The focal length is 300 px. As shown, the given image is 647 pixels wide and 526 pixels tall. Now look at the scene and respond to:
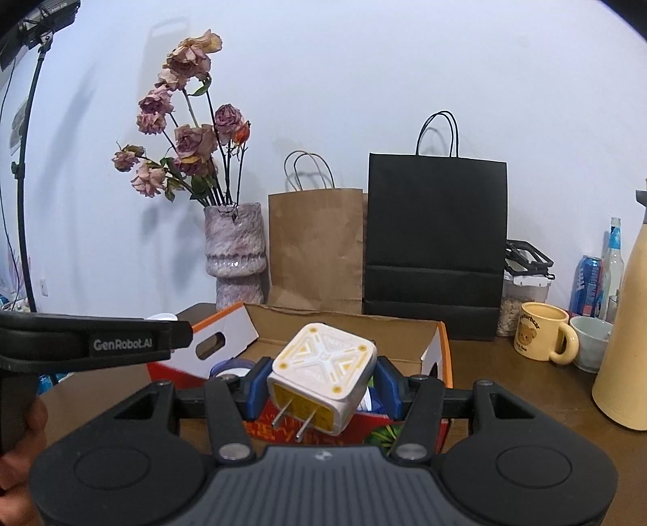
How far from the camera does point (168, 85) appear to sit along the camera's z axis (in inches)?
16.16

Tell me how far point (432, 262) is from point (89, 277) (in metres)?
1.154

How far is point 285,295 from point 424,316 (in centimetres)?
29.0

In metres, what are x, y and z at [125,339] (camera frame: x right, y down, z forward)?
(-0.082, 0.019, 0.103)

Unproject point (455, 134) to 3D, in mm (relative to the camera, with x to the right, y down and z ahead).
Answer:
(271, -327, 519)

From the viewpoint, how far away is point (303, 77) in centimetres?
55.4

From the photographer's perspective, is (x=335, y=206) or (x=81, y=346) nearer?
(x=81, y=346)

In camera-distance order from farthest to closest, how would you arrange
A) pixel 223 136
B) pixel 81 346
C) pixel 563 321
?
1. pixel 223 136
2. pixel 563 321
3. pixel 81 346

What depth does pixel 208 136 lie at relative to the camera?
1.472 ft

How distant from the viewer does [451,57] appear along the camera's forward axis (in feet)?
1.523

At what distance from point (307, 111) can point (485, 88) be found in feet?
1.314

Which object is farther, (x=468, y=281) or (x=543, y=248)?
(x=543, y=248)

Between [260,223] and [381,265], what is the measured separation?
26.7 centimetres

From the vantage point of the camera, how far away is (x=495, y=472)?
0.144ft

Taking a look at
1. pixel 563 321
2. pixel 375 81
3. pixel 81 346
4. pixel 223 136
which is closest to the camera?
pixel 81 346

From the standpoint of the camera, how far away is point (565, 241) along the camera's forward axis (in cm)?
51.3

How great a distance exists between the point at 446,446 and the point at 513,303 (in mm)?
346

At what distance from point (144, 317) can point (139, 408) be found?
947mm

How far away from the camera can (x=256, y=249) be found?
60.3 centimetres

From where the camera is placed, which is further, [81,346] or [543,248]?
[543,248]

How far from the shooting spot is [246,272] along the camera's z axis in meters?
0.591

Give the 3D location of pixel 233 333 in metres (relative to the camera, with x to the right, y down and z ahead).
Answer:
(-0.145, 0.066, 0.460)

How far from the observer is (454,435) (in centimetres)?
27.6
